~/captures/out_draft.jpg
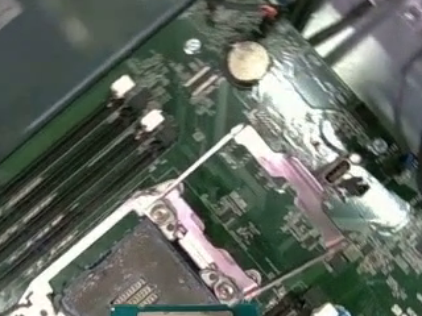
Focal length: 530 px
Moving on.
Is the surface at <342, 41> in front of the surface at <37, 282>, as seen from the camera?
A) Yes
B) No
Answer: B) No
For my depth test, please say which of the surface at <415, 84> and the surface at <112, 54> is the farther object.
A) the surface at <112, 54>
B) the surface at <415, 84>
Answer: B) the surface at <415, 84>
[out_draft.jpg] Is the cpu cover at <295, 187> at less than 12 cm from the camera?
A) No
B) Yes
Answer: A) No
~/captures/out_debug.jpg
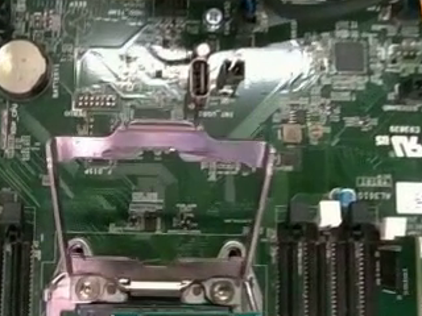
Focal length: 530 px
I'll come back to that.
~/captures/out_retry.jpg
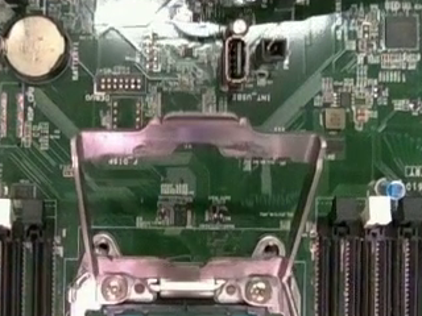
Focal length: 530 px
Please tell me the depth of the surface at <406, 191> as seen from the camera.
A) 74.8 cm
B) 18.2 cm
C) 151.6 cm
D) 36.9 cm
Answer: B) 18.2 cm
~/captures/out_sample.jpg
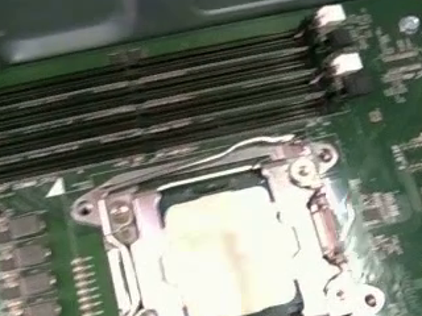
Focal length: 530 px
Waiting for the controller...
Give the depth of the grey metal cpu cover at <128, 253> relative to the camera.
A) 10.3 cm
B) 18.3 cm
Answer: B) 18.3 cm
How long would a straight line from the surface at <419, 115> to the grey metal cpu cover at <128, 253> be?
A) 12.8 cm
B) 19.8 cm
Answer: A) 12.8 cm
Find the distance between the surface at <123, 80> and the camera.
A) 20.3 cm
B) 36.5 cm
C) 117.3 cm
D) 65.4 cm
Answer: A) 20.3 cm
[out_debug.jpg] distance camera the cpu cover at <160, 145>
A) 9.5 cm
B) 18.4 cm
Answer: B) 18.4 cm
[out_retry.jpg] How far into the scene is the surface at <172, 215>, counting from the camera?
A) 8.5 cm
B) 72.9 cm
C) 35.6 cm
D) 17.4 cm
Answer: D) 17.4 cm
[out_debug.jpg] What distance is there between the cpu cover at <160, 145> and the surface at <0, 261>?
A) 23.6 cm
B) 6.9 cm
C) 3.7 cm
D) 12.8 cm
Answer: B) 6.9 cm
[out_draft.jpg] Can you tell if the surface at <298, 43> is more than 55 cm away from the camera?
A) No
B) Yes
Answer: A) No
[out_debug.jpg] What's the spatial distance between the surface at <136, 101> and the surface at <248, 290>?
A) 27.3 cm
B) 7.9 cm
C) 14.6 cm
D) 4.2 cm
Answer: B) 7.9 cm
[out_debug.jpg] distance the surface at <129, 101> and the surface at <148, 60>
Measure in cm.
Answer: 1.7 cm
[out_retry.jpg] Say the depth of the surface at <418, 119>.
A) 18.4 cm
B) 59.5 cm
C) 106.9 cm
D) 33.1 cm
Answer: A) 18.4 cm
